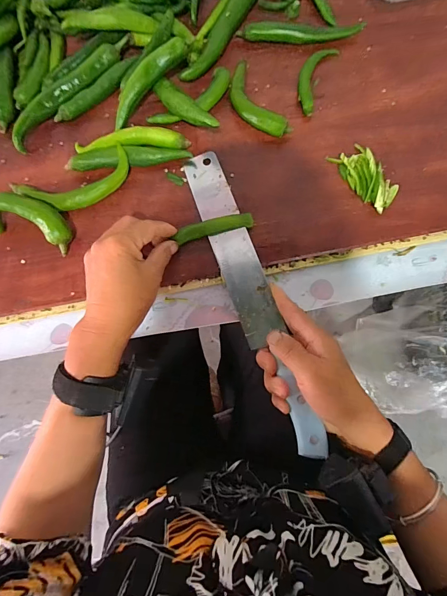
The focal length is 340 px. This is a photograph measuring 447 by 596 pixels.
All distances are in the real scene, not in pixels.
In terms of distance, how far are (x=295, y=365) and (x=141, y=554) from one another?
0.185 meters

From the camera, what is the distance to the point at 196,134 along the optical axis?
16.02 inches

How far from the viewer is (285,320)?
33.8cm

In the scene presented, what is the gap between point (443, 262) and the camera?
361 millimetres

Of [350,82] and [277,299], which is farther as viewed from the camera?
[350,82]

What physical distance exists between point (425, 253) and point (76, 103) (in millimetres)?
439

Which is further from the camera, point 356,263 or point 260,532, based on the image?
point 356,263

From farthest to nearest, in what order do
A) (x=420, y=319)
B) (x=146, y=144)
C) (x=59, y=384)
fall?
(x=420, y=319) → (x=146, y=144) → (x=59, y=384)

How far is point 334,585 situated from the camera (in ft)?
0.671

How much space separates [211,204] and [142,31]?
0.241 metres

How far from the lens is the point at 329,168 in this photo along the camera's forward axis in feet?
1.263

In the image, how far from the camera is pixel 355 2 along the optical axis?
427 millimetres

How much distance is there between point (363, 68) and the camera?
409 millimetres

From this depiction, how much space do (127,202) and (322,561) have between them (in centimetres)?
37.4

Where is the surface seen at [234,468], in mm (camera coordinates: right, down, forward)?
(14, 205, 403)

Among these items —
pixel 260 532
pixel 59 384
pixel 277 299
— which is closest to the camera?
pixel 260 532

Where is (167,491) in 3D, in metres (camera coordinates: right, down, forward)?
(-0.068, 0.235, 0.409)

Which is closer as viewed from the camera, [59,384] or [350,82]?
[59,384]

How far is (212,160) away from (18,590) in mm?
413

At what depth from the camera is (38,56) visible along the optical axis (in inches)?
16.34

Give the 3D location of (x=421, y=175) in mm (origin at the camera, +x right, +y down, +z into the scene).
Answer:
(222, -137, 377)

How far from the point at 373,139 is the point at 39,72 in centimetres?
41.4

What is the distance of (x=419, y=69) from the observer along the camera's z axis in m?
0.403
